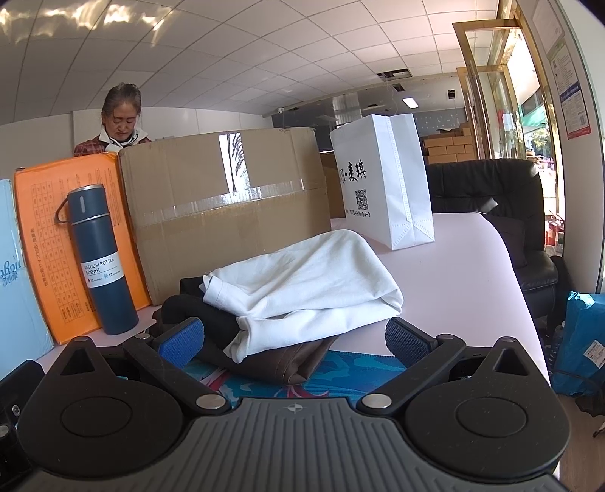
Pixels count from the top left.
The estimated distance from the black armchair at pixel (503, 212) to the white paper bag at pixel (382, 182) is 120.9cm.
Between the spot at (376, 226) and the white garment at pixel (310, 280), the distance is 29.9cm.
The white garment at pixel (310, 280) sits 28.0cm from the camera.
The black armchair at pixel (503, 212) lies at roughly 119.8cm from the camera.
